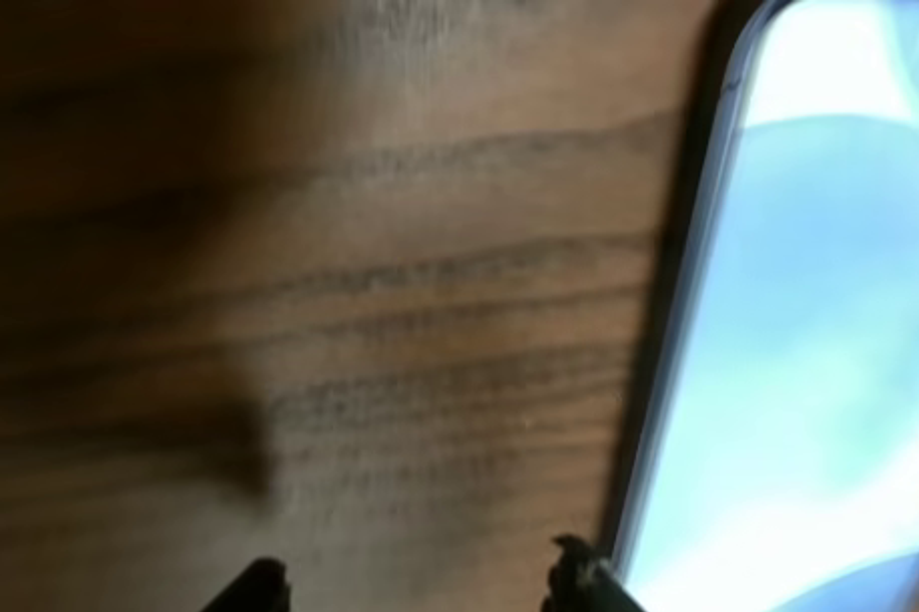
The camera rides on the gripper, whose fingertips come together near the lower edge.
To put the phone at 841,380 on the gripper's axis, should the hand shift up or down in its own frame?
Up.

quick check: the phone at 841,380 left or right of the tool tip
Right.

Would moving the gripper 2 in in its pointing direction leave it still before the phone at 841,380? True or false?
False.

